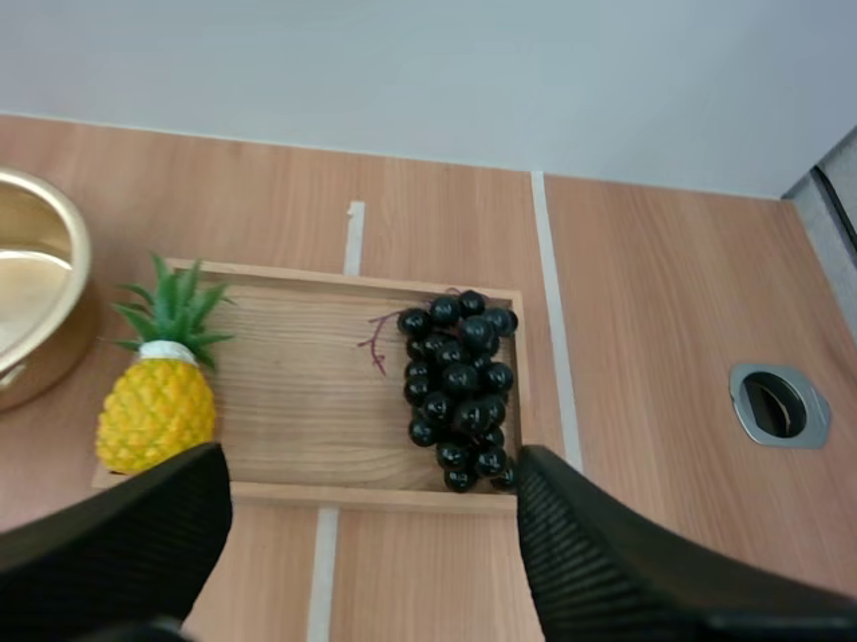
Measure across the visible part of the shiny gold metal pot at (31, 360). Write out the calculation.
Actual size ≈ 12.6 cm
Edges: (50, 185), (50, 385)
Apparent size = 385 - 185 = 200 px
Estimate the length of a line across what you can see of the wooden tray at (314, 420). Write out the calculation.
Actual size ≈ 16.0 cm
Edges: (353, 508), (362, 278)
Apparent size = √((362 - 353)² + (508 - 278)²) = 230 px
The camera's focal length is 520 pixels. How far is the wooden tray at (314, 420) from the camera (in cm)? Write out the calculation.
Distance from the camera = focal length × actual size / apparent size = 520 × 16.0 / 230 = 36.2 cm
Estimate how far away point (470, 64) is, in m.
0.396
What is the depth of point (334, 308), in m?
0.384
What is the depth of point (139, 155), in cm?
44.0
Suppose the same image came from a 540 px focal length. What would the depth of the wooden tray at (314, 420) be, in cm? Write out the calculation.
Distance from the camera = focal length × actual size / apparent size = 540 × 16.0 / 230 = 37.6 cm
